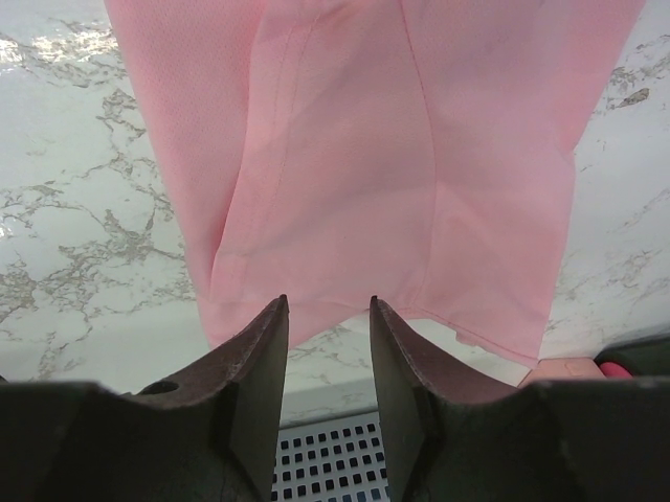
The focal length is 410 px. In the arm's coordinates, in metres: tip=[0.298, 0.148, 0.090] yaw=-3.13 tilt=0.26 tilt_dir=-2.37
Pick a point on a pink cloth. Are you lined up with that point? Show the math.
Pink cloth: at (357, 151)
Spot straight below the gripper: (299, 200)
Error right in the picture: about 0.030 m
Error up in the picture: about 0.023 m
Picture right, in the arm's axes = (cos(yaw), sin(yaw)) = (cos(-3.13), sin(-3.13)) = (-1.000, -0.012)
Picture up, in the arm's axes = (-sin(yaw), cos(yaw)) = (0.012, -1.000)
Move = error right * picture right + error up * picture up = 0.030 * (-1.000, -0.012) + 0.023 * (0.012, -1.000) = (-0.030, -0.023) m
Target = tip + move = (0.298, 0.148) + (-0.030, -0.023) = (0.268, 0.125) m
Length of the move = sqrt((-0.030)^2 + (-0.023)^2) = 0.038 m
Lined up (within 0.02 m)? 0.038 >= 0.02, so no
